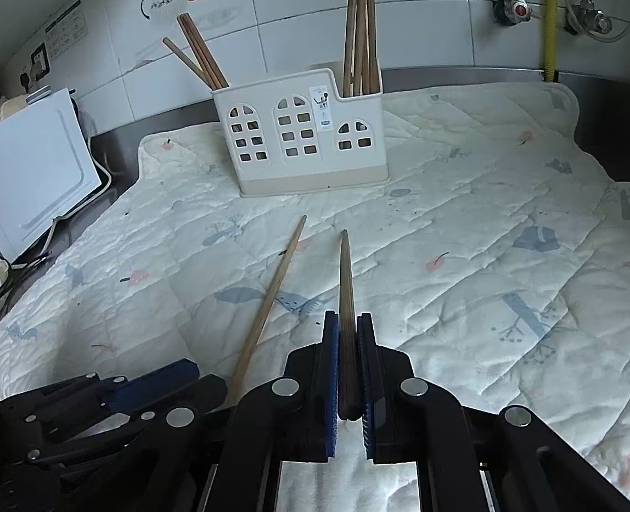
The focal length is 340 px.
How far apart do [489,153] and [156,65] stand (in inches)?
23.86

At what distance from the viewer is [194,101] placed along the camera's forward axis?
56.0 centimetres

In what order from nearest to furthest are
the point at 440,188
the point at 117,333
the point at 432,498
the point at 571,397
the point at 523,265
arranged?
the point at 432,498 < the point at 571,397 < the point at 523,265 < the point at 117,333 < the point at 440,188

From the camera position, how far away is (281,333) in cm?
23.3

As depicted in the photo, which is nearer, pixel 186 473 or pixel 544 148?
pixel 186 473

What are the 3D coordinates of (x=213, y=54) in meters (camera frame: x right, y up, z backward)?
(-0.184, 0.345, -0.494)

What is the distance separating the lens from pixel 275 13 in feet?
1.415

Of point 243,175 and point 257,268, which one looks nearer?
point 257,268

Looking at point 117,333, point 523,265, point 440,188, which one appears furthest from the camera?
point 440,188

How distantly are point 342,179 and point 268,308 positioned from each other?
0.649 feet

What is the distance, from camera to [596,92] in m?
0.338

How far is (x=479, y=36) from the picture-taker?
14.86 inches

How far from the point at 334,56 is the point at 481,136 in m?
0.257

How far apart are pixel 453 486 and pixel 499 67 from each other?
539 mm

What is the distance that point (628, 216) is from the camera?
0.736ft

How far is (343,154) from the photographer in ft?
1.211

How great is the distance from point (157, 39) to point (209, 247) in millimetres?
461

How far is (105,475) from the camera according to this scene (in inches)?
1.95

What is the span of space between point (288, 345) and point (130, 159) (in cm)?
64.0

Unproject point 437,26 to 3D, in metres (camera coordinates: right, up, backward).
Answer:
(0.174, 0.336, -0.387)

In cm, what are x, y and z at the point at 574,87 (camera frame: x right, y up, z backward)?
(38.7, 25.2, -35.0)

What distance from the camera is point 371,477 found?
0.455 feet
